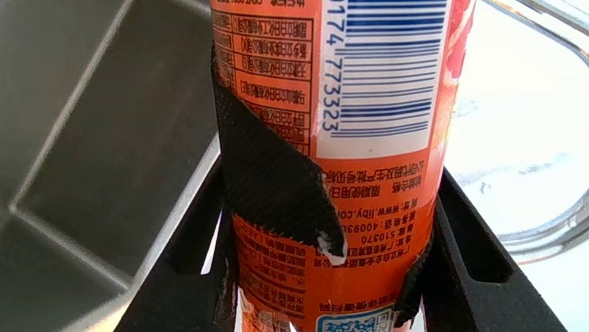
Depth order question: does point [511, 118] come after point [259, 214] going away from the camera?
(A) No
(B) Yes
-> B
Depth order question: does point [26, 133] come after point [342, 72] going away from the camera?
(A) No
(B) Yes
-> B
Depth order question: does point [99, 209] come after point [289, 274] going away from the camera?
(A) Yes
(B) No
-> A
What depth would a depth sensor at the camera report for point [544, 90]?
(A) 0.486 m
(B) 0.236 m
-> A
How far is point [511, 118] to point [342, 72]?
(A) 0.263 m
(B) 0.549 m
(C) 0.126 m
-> B
